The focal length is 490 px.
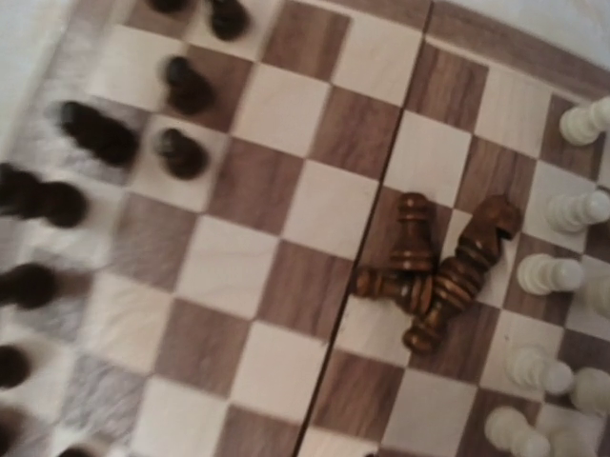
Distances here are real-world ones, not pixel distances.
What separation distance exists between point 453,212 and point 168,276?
10.8cm

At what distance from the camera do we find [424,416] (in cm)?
17.0

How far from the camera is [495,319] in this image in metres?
0.175

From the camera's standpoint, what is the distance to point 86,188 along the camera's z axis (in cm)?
17.3

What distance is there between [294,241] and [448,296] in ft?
0.188

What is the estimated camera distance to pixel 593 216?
0.512 ft

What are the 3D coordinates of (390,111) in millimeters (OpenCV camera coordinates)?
(34, -44, 180)

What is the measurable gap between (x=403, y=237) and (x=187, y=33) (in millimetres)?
114

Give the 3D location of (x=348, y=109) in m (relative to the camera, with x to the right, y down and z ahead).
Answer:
(0.018, -0.045, 0.180)

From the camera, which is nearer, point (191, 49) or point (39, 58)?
point (191, 49)

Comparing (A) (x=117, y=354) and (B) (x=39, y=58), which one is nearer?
(A) (x=117, y=354)

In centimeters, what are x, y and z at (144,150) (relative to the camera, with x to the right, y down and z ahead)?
(-5.8, -2.9, 17.5)

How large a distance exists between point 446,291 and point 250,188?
78 mm

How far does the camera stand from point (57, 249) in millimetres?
170

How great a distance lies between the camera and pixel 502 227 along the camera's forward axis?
163 millimetres

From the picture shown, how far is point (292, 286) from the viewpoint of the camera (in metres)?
0.172

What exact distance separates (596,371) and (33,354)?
21.8 centimetres

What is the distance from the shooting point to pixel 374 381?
0.560ft

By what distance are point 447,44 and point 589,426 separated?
16.6cm

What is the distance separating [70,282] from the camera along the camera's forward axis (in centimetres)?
17.0
